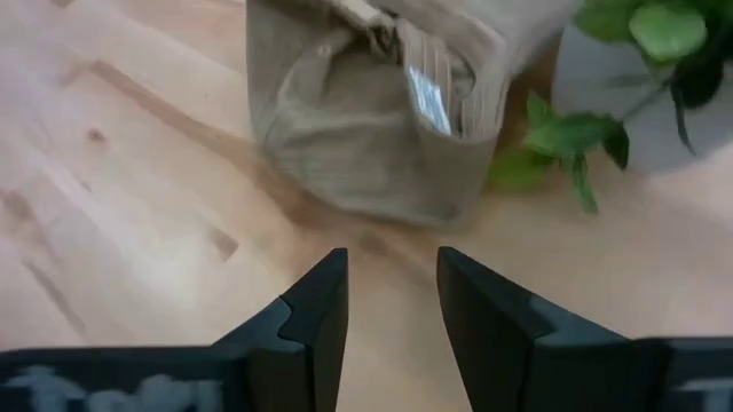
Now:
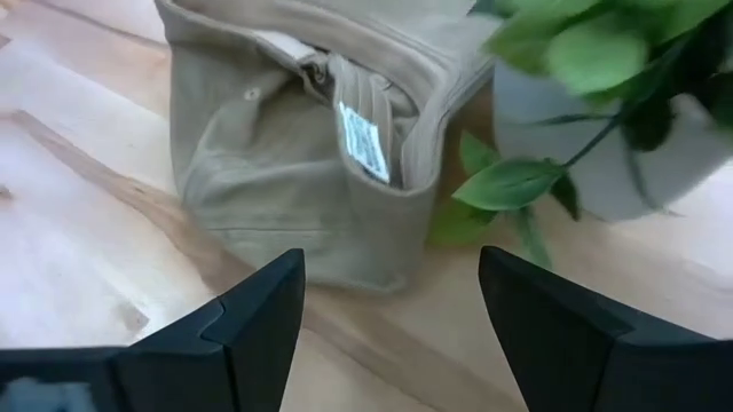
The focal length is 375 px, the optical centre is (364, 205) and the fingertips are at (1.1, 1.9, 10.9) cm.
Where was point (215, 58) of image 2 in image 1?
[288, 16]
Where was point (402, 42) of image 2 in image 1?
[465, 10]
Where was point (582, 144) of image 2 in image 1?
[633, 104]
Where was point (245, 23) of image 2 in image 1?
out of view
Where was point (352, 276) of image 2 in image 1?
[416, 211]
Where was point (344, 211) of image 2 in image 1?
[410, 156]
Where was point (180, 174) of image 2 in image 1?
[260, 121]
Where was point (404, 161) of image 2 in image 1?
[465, 117]
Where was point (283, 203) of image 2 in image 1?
[356, 148]
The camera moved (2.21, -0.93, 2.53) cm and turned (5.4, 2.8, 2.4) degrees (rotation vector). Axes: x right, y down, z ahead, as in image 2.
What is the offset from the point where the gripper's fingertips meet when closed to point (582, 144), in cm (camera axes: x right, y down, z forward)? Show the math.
Same point in image 1: (633, 104)
Lens distortion: small, but the point shifts too little to triangulate reliably
Depth by eye ≈ 11.7 cm
Right of the camera = (x - centre x) * depth / focal length = (582 - 364) * 11.7 / 375 = 6.8 cm
Down from the camera = (y - centre y) * depth / focal length = (144 - 205) * 11.7 / 375 = -1.9 cm
From the fingertips = (right, down, depth) - fingertips = (6.8, -1.9, 11.7) - (1.1, 1.9, 10.9) = (5.7, -3.8, 0.8) cm
Between the fingers? no
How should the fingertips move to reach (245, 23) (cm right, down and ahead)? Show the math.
Same point in image 1: out of view, so can't triangulate
Depth by eye ≈ 20.7 cm
Right of the camera = (x - centre x) * depth / focal length = (245 - 364) * 20.7 / 375 = -6.6 cm
Down from the camera = (y - centre y) * depth / focal length = (23 - 205) * 20.7 / 375 = -10.0 cm
From the fingertips = (right, down, depth) - fingertips = (-6.6, -10.0, 20.7) - (1.1, 1.9, 10.9) = (-7.7, -11.9, 9.8) cm
Between the fingers? no
